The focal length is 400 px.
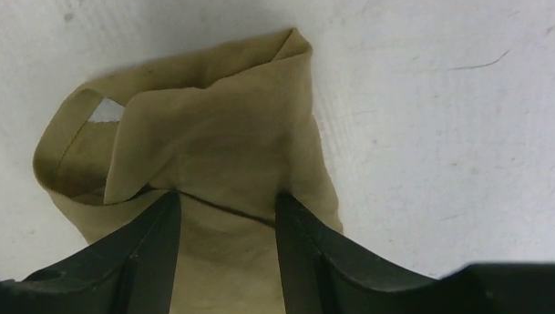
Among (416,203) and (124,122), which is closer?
(124,122)

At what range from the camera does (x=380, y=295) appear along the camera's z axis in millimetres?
44

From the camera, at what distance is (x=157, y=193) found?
0.446 feet

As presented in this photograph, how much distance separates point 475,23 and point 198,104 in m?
0.091

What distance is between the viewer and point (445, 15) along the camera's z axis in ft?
0.416

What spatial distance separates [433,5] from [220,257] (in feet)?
0.382

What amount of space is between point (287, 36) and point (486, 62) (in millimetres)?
69

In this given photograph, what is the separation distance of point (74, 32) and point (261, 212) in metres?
0.087

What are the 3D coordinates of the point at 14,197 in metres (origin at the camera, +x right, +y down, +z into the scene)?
(-0.098, 0.015, 0.137)

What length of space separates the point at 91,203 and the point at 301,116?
3.11 inches

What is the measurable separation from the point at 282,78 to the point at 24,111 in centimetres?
8.4

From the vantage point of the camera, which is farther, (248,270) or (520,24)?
(248,270)

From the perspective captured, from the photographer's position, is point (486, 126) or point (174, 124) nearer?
point (174, 124)

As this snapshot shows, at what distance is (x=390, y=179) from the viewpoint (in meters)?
0.160

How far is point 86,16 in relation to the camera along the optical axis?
10.8 centimetres

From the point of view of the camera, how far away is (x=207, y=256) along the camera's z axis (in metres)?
0.157

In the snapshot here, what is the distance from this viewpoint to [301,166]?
13.9 centimetres

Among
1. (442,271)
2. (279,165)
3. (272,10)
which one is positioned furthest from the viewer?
(442,271)

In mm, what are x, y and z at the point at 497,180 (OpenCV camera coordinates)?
(88, 9, 169)

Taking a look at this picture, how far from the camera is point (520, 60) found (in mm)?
140

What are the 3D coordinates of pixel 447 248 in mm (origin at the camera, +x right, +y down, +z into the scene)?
(76, 41, 188)

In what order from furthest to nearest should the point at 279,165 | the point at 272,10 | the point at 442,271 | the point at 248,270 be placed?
the point at 442,271 → the point at 248,270 → the point at 279,165 → the point at 272,10

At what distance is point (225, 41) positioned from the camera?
11.9cm
